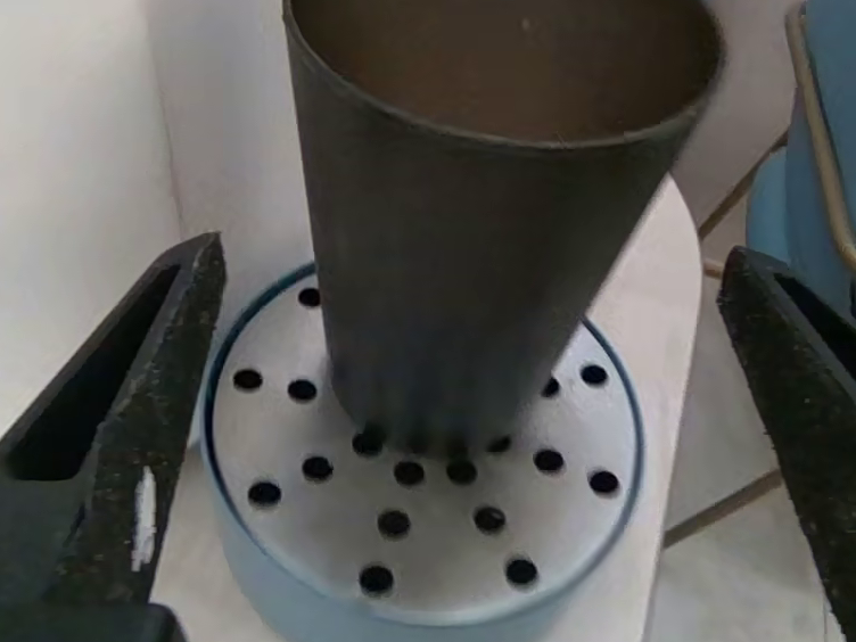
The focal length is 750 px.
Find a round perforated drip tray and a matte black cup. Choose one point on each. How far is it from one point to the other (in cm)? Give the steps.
Round perforated drip tray: pixel (428, 538), depth ≈ 18.3 cm
Matte black cup: pixel (509, 47), depth ≈ 16.5 cm
Offset in the image plane ≈ 11.7 cm
Depth offset = 18.3 - 16.5 = 1.8 cm
Total distance = √(offset in the image plane² + depth offset²) = √(11.7² + 1.8²) = 11.8 cm
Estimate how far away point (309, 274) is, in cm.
23.5
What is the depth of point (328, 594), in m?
0.17
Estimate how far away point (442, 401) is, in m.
0.17
